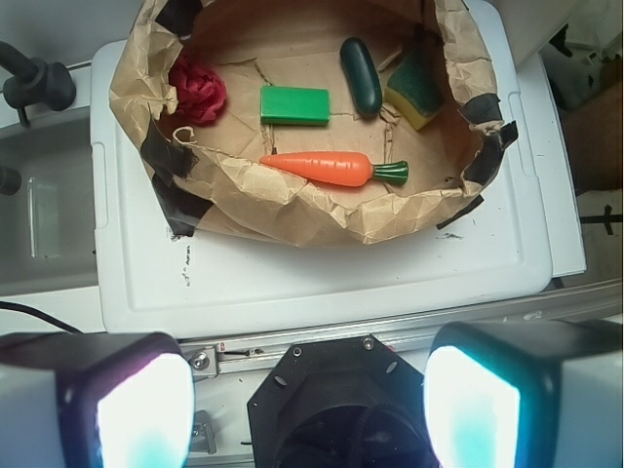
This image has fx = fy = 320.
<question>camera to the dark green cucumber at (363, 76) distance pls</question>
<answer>roughly 11.1 inches</answer>
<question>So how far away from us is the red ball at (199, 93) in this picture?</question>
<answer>roughly 10.7 inches</answer>
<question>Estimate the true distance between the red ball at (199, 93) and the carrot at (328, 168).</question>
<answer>roughly 5.0 inches</answer>
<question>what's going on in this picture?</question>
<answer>a robot gripper's view looks down at an open brown paper bag with black tape on it, holding a toy carrot, a green block and a few other colorful items on a white plastic surface.</answer>
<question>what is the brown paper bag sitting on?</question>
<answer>a white plastic lid or bin</answer>
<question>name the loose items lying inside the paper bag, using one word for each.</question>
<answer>carrot, block, cucumber, sponge, paper</answer>
